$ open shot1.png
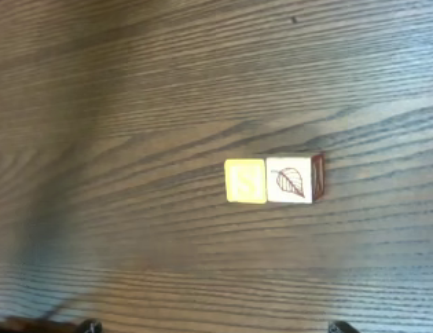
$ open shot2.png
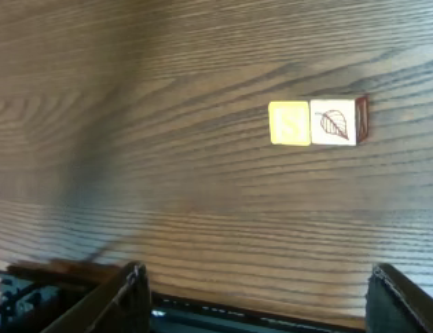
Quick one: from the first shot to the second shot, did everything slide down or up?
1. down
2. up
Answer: 2. up
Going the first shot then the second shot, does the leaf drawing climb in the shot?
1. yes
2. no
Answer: 1. yes
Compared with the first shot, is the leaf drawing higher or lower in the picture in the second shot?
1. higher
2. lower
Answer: 1. higher
